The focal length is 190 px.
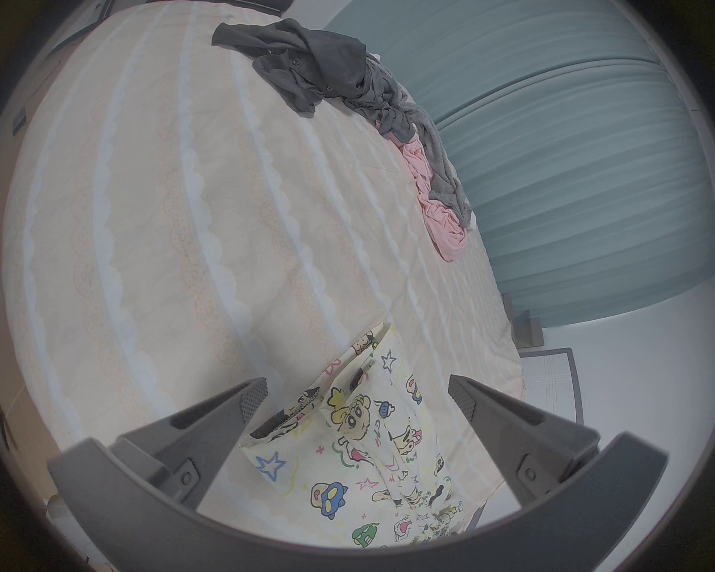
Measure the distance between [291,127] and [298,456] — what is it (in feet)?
1.163

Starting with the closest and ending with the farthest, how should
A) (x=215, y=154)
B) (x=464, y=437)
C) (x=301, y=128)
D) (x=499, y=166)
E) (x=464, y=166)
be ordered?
(x=215, y=154)
(x=301, y=128)
(x=464, y=437)
(x=499, y=166)
(x=464, y=166)

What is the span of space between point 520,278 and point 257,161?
1729 millimetres

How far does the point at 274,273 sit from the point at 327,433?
0.147 meters

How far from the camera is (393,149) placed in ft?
1.297

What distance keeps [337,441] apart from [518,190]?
152.0cm

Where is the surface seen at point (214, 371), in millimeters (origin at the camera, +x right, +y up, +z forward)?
(-99, -59, 108)

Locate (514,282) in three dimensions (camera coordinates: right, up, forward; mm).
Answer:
(1249, 25, 1263)

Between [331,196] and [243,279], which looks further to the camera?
[331,196]

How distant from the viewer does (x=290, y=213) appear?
0.587 ft

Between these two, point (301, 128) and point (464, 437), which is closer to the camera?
point (301, 128)

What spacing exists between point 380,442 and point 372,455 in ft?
0.050

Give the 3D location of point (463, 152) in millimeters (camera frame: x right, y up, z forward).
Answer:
(713, 897, 1028)

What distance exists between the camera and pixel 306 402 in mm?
145

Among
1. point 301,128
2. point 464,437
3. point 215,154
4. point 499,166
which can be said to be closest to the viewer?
point 215,154

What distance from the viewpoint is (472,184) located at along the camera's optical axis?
43.13 inches

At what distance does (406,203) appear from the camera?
1.175 feet

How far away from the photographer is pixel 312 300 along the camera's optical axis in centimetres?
17.8

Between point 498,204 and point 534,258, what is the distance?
1.523 ft

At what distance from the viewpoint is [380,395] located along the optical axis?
0.168 metres

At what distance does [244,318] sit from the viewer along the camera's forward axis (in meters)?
0.133

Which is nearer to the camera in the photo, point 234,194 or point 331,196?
point 234,194

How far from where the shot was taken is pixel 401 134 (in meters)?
0.379
